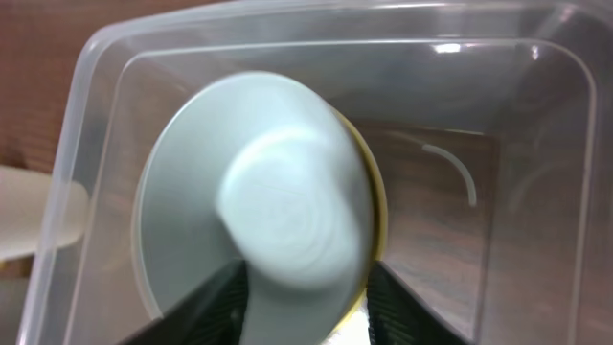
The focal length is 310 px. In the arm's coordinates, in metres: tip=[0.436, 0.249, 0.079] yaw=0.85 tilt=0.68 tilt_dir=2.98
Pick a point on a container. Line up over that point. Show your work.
Container: at (531, 240)
Spot straight below the gripper: (366, 253)
Error right in the image ≈ 0.079 m
Error up in the image ≈ 0.009 m
Image right, in the arm's axes = (cos(yaw), sin(yaw)) = (cos(0.85), sin(0.85)) = (0.660, 0.751)
Image up, in the arm's axes = (-sin(yaw), cos(yaw)) = (-0.751, 0.660)
Move = error right × image right + error up × image up = 0.079 × (0.660, 0.751) + 0.009 × (-0.751, 0.660) = (0.045, 0.065) m
Goal = tip + move = (0.436, 0.249) + (0.045, 0.065) = (0.481, 0.314) m
Distance to move = √(0.045² + 0.065²) = 0.079 m
Lined up before the move (within 0.02 m)? 0.079 ≥ 0.02, so no
